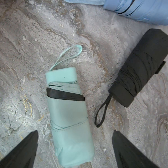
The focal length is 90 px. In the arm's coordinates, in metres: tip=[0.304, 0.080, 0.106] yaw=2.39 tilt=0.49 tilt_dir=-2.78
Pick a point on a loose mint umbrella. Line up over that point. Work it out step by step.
Loose mint umbrella: at (70, 123)
Going straight down, the gripper lands at: (68, 114)
Gap right in the picture: about 0.005 m
Gap up in the picture: about -0.014 m
Picture right, in the arm's axes = (cos(yaw), sin(yaw)) = (cos(2.39), sin(2.39)) = (-0.731, 0.683)
Picture up, in the arm's axes = (-sin(yaw), cos(yaw)) = (-0.683, -0.731)
Move = gap right * picture right + gap up * picture up = 0.005 * (-0.731, 0.683) + (-0.014) * (-0.683, -0.731) = (0.006, 0.014) m
Target = tip + move = (0.304, 0.080) + (0.006, 0.014) = (0.310, 0.094) m
Length of the move = sqrt(0.006^2 + 0.014^2) = 0.015 m
Already lined up (within 0.02 m)? 0.015 < 0.02, so yes
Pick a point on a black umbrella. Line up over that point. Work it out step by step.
Black umbrella: at (141, 70)
Going straight down, the gripper lands at: (68, 114)
Gap right in the picture: about 0.147 m
Gap up in the picture: about 0.073 m
Picture right, in the arm's axes = (cos(yaw), sin(yaw)) = (cos(2.39), sin(2.39)) = (-0.731, 0.683)
Picture up, in the arm's axes = (-sin(yaw), cos(yaw)) = (-0.683, -0.731)
Move = gap right * picture right + gap up * picture up = 0.147 * (-0.731, 0.683) + 0.073 * (-0.683, -0.731) = (-0.157, 0.047) m
Target = tip + move = (0.304, 0.080) + (-0.157, 0.047) = (0.147, 0.127) m
Length of the move = sqrt((-0.157)^2 + 0.047^2) = 0.164 m
Already lined up (within 0.02 m)? 0.164 >= 0.02, so no
